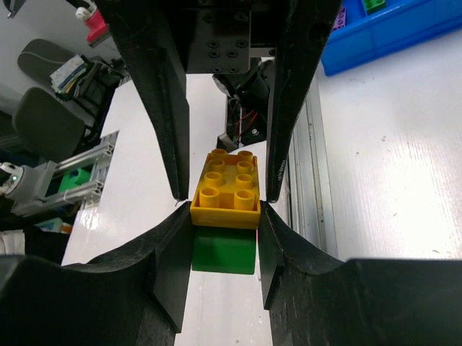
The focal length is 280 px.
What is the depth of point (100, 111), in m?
2.57
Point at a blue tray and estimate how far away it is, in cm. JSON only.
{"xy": [408, 21], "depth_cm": 40.6}
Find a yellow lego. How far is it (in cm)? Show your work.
Position in the image: (227, 197)
Opposite edges: (198, 186), (258, 190)
Apparent size = √((258 - 198)² + (190 - 186)²) = 60 px
Actual size ≈ 3.0 cm
Depth = focal length · actual size / apparent size = 280 · 3.0 / 60 = 14.0 cm
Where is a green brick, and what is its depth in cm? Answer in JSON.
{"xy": [224, 250], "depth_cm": 13.7}
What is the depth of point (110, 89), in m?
2.64
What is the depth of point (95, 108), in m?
2.58
